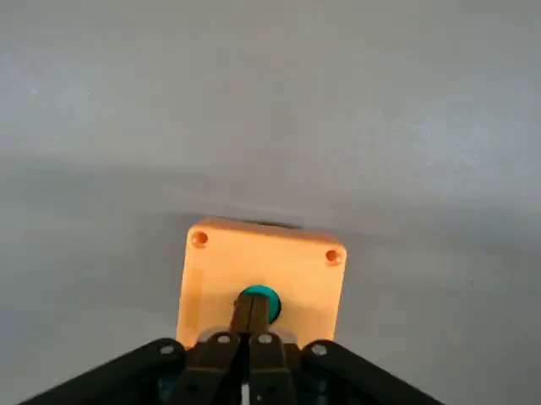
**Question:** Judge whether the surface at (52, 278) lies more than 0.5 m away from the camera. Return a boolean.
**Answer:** false

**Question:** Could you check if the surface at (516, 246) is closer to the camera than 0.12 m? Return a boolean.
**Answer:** false

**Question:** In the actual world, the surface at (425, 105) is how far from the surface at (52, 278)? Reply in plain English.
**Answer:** I'd say 0.292 m.

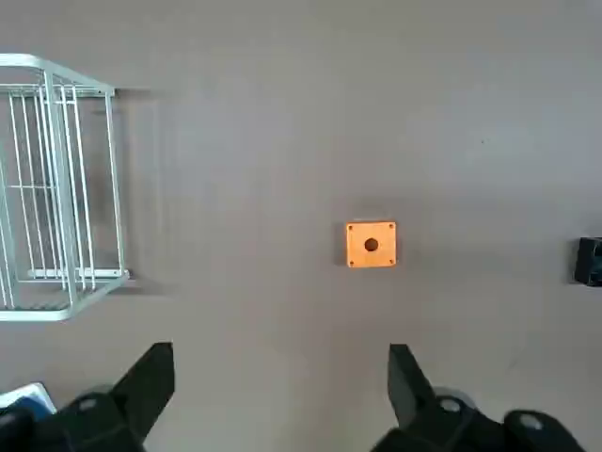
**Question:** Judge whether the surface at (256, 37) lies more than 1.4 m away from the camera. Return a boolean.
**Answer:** false

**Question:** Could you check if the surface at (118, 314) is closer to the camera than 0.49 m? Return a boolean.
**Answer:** false

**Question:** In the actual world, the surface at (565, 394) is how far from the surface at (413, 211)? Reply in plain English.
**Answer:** I'd say 0.445 m.

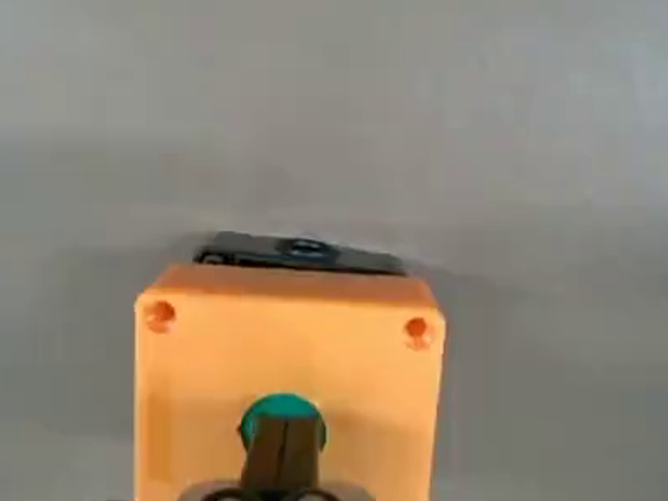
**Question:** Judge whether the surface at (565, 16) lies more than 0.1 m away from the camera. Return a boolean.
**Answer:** true

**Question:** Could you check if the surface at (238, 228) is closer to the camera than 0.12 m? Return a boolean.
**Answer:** false

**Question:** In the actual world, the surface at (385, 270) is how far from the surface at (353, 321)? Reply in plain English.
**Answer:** I'd say 0.058 m.

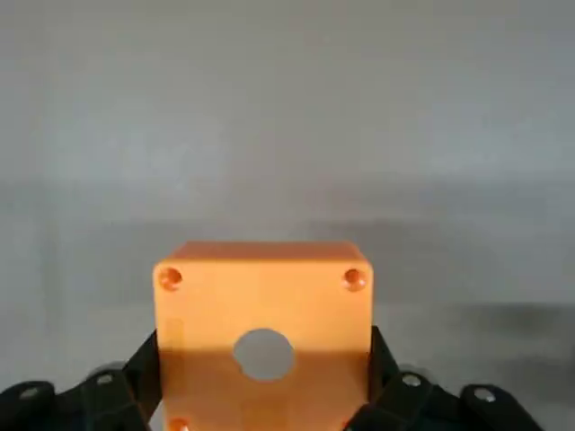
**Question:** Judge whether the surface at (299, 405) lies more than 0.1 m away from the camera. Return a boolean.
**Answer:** true

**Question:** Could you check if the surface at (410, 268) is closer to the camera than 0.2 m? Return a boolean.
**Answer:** false

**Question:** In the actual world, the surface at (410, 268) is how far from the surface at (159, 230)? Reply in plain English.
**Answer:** I'd say 0.242 m.

